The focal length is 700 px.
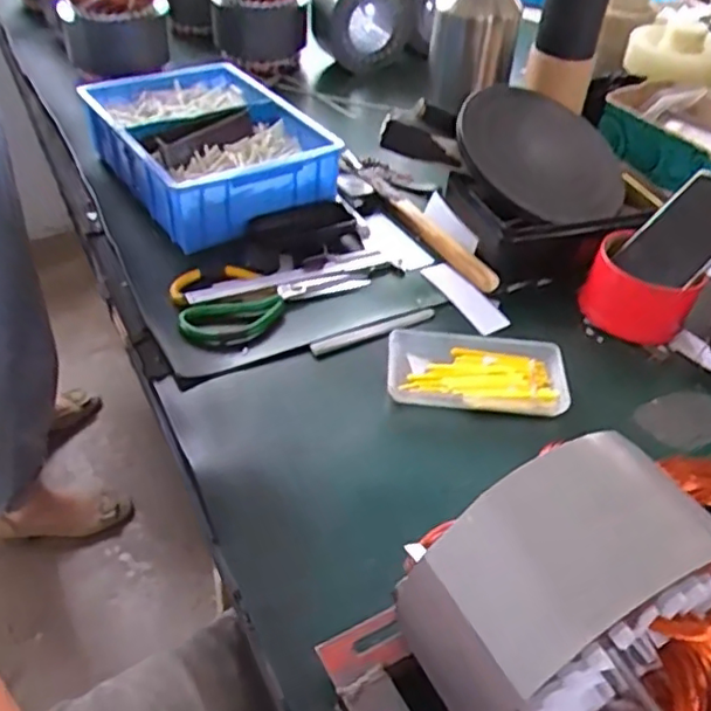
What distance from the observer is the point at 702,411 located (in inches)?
24.69

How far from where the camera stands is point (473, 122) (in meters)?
0.758

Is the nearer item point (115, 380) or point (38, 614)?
point (38, 614)

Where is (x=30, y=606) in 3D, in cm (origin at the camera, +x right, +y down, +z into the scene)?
(-58.0, 44.8, 125.9)

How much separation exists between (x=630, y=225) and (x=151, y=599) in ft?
3.342

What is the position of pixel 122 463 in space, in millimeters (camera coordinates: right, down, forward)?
(-497, 230, 1500)

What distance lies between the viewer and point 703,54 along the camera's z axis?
1034 millimetres

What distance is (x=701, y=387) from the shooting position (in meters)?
0.654

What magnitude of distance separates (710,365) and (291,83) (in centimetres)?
72.3

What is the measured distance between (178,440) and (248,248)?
249 mm

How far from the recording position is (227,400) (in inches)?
23.23

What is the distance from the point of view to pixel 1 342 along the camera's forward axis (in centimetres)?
98.4

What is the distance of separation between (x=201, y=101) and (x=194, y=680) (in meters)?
0.618

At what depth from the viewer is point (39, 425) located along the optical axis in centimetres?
108.0

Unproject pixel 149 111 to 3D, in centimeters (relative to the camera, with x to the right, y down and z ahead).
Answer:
(-24.1, -28.5, 82.3)

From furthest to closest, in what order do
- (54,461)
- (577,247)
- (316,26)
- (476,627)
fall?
1. (54,461)
2. (316,26)
3. (577,247)
4. (476,627)

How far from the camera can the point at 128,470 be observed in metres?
1.505

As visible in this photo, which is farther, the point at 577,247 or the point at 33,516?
the point at 33,516

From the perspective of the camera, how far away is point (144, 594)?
126.7 centimetres

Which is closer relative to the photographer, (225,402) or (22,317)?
(225,402)

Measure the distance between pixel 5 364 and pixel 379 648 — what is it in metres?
0.801

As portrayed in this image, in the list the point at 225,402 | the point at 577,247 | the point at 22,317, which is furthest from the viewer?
the point at 22,317

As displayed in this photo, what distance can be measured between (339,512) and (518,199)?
416 mm
